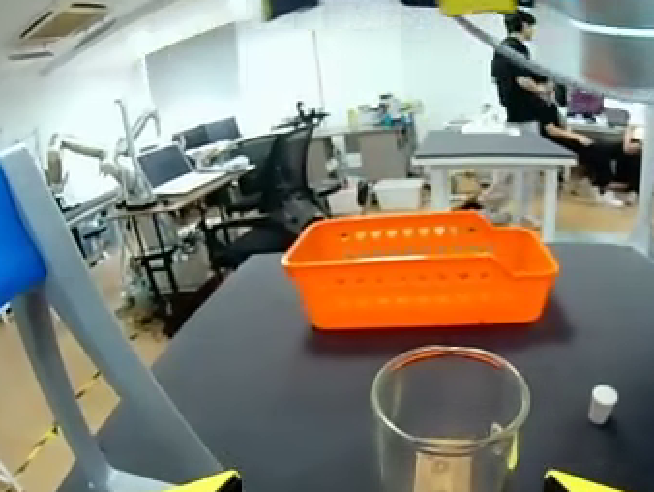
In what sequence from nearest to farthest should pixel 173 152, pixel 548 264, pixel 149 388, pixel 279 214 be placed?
1. pixel 149 388
2. pixel 548 264
3. pixel 279 214
4. pixel 173 152

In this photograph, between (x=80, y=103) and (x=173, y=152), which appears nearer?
(x=173, y=152)

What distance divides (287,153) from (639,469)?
1.85 m

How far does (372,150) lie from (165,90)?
3816mm

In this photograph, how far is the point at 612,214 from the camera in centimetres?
298.3

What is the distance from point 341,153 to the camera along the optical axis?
422.6 cm

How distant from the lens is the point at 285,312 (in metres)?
0.52

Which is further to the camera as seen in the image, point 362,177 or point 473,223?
point 362,177

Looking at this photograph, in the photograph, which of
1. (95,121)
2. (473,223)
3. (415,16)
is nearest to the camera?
(473,223)

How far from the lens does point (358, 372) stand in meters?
0.38

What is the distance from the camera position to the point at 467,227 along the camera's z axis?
1.684 ft

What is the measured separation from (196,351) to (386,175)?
3.52 meters

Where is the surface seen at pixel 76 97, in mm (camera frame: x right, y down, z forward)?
(-3392, -2141, 4546)

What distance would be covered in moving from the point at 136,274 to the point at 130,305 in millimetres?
225

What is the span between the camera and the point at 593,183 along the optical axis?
11.893ft

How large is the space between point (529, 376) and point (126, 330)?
2542 millimetres

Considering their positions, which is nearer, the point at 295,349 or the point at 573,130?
the point at 295,349

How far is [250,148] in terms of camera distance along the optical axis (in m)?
3.99

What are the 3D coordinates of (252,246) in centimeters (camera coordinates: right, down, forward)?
(-31.8, -0.2, 174.3)

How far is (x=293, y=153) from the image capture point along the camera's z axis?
194.1 centimetres

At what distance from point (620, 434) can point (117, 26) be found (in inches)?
195.94

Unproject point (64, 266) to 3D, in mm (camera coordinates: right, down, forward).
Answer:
(-132, 3, 176)

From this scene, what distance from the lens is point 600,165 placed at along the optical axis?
11.579 ft
